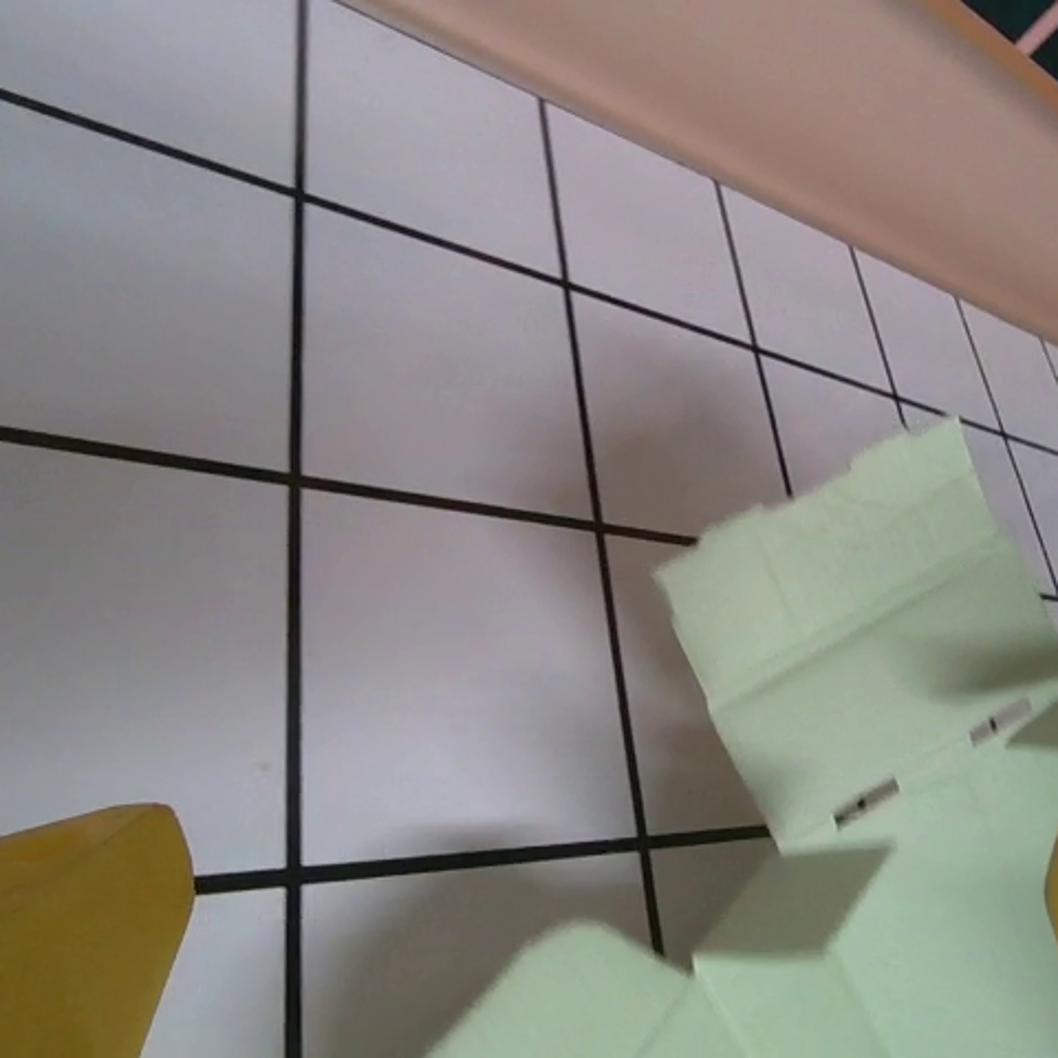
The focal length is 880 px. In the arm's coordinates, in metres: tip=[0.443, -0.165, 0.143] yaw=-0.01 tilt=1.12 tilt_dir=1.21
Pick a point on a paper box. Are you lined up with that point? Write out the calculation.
Paper box: at (876, 640)
Where the gripper would land if lowered vertically: (259, 950)
Offset right in the picture ≈ 0.121 m
Offset up in the picture ≈ 0.076 m
Picture right, in the arm's axes = (cos(yaw), sin(yaw)) = (cos(-0.01), sin(-0.01)) = (1.000, -0.010)
Picture up, in the arm's axes = (-sin(yaw), cos(yaw)) = (0.010, 1.000)
Move = offset right × picture right + offset up × picture up = 0.121 × (1.000, -0.010) + 0.076 × (0.010, 1.000) = (0.122, 0.075) m
New position = tip + move = (0.443, -0.165) + (0.122, 0.075) = (0.565, -0.090) m
Distance to move = √(0.122² + 0.075²) = 0.143 m
Lined up (within 0.02 m)? 0.143 ≥ 0.02, so no
